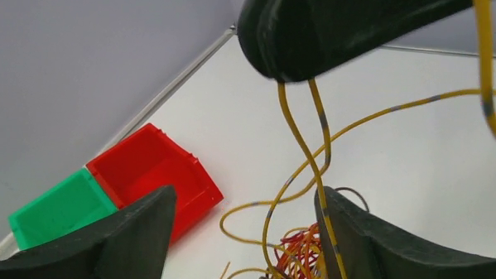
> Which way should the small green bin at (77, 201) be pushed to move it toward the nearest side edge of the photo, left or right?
left
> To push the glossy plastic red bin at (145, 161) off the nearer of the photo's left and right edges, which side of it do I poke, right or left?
right
